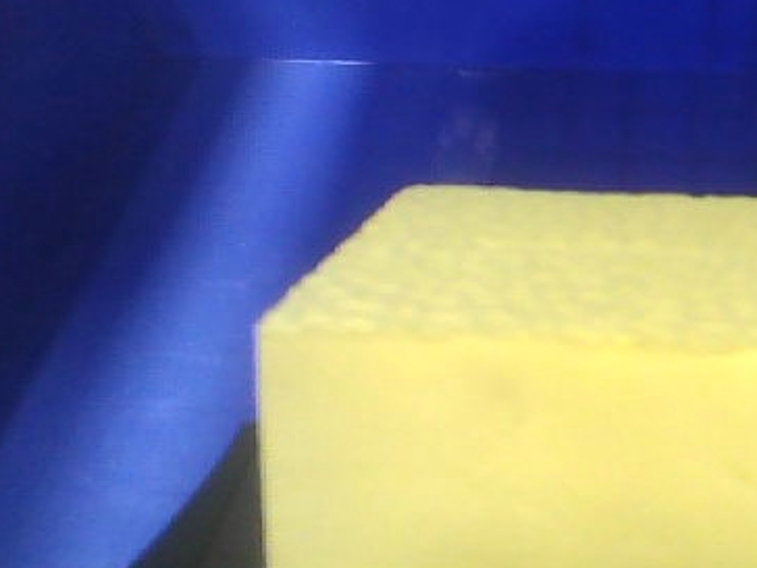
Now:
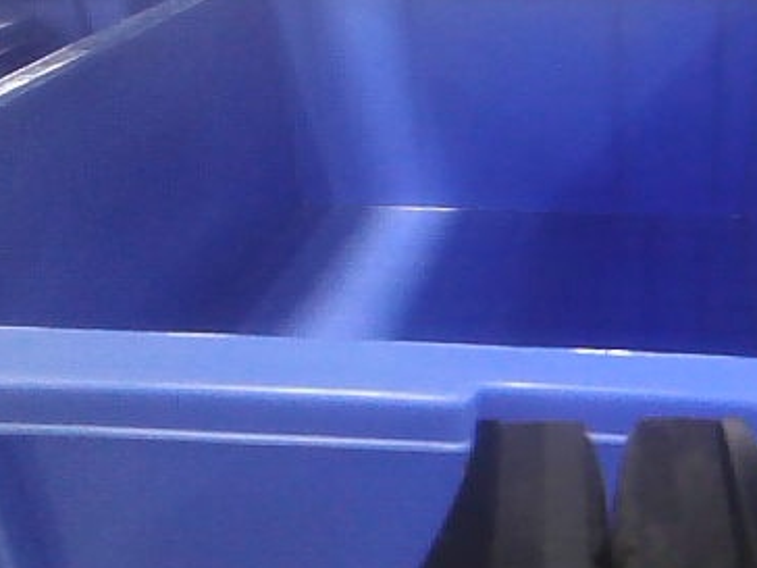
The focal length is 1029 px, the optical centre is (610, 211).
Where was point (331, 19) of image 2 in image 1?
out of view
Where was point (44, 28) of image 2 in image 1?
out of view
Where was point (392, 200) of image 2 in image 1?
[281, 51]
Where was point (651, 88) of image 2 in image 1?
out of view
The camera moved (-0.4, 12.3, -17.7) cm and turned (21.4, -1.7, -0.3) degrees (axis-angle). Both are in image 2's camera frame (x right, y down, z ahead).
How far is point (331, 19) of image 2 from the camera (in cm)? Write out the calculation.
Same point in image 1: out of view, so can't triangulate
Estimated depth ≈ 66.6 cm
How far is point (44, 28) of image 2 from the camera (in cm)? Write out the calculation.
Same point in image 1: out of view, so can't triangulate
Estimated depth ≈ 55.2 cm
